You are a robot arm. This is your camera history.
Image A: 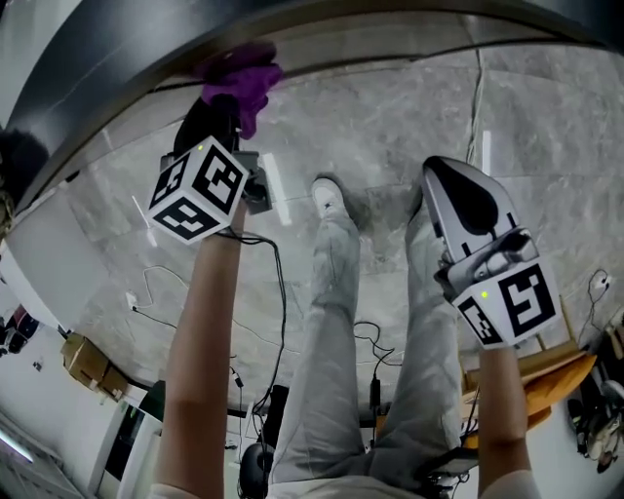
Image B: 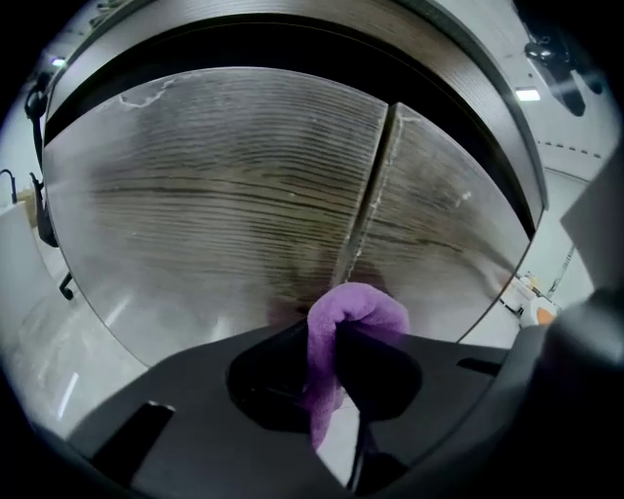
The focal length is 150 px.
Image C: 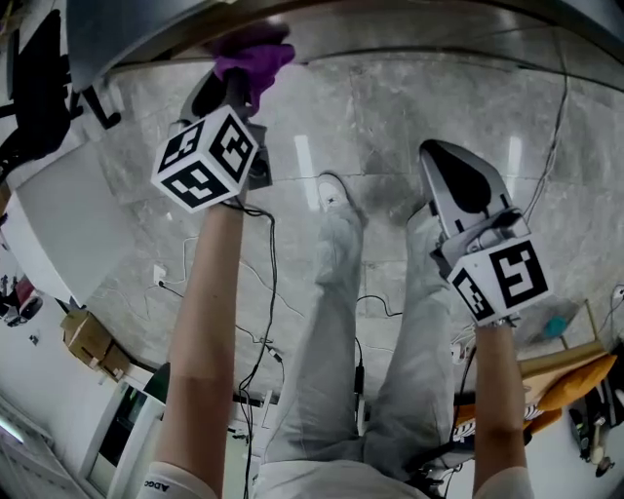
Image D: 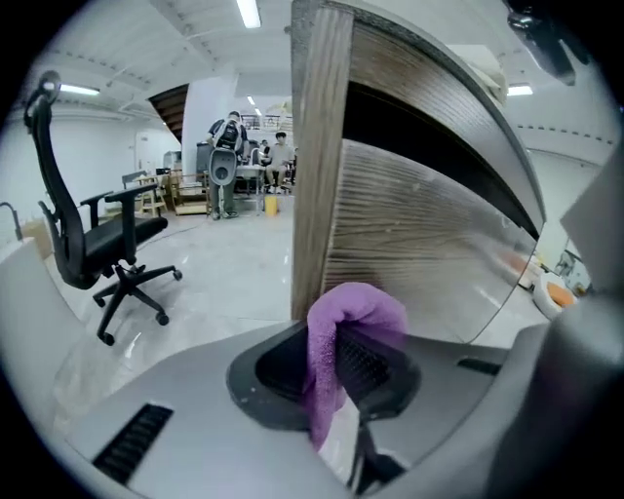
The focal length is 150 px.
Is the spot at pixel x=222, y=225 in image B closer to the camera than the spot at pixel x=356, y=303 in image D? Yes
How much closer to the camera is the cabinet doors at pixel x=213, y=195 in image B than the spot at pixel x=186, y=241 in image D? 118.8 centimetres
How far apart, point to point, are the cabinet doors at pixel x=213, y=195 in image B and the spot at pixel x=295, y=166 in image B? 4.0 centimetres
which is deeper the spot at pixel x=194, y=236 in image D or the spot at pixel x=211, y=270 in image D The spot at pixel x=194, y=236 in image D
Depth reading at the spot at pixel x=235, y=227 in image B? 6.7 centimetres
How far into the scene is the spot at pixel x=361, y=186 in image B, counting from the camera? 6.7 centimetres
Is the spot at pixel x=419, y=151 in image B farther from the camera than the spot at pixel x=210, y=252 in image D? No
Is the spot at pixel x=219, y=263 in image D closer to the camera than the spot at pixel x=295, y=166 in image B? No
